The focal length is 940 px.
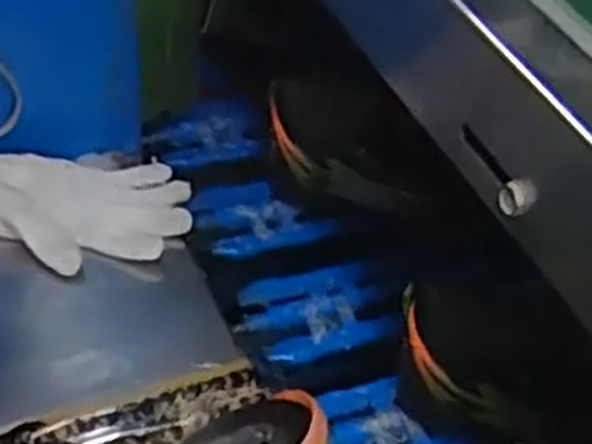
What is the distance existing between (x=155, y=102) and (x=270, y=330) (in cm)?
34.2

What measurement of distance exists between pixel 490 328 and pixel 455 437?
0.387 feet

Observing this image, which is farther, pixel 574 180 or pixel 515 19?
pixel 574 180

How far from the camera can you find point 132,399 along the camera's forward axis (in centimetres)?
72.7

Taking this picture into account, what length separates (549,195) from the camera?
1.897 ft

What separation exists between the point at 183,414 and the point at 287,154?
0.28m

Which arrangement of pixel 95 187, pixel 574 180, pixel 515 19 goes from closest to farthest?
pixel 515 19
pixel 574 180
pixel 95 187

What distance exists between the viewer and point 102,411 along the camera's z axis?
708 mm

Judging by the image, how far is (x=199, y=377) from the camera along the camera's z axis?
74.5 cm

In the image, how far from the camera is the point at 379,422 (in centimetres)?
74.9

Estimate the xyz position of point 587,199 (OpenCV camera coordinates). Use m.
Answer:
(0.180, -0.014, 0.568)

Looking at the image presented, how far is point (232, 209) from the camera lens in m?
0.93

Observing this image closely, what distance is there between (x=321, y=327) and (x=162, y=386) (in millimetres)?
157

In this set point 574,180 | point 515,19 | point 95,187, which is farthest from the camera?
point 95,187

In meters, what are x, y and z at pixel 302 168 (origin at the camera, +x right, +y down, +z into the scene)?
(0.008, -0.049, 0.884)

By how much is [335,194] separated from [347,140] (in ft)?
0.21

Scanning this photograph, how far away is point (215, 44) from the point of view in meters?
0.96

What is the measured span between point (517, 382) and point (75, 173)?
434 millimetres

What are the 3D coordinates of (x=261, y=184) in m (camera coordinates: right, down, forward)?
(-0.032, -0.036, 0.962)

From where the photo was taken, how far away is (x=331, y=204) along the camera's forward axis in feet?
3.06

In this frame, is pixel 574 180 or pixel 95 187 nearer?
pixel 574 180

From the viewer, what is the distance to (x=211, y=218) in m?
0.93
